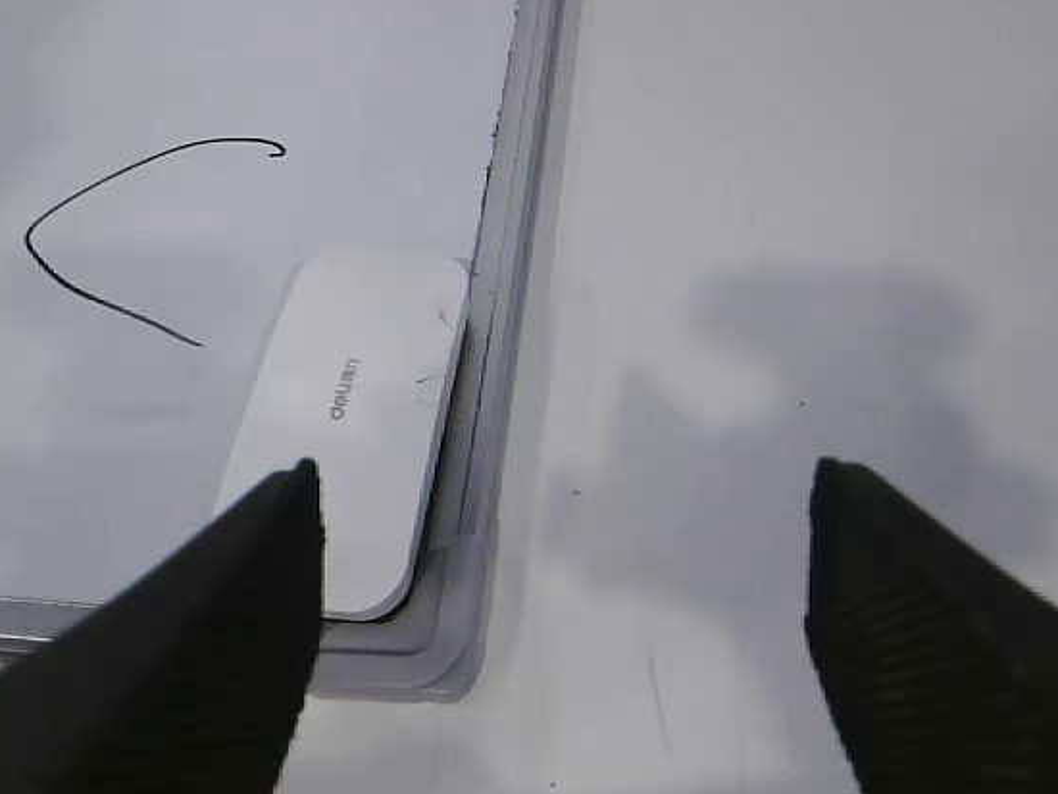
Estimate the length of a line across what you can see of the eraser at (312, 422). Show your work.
Actual size: about 6.4 cm
Endpoints: (245, 408), (437, 448)
Size in the image = sqrt((437 - 245)^2 + (448 - 408)^2) = 196 px
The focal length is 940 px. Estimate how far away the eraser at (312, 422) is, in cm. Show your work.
Distance = focal length * actual size / size in the image = 940 * 6.4 / 196 = 30.7 cm
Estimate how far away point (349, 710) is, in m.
0.288
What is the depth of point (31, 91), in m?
0.437
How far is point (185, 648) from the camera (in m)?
0.080
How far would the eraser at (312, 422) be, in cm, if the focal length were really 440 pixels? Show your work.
Distance = focal length * actual size / size in the image = 440 * 6.4 / 196 = 14.4 cm
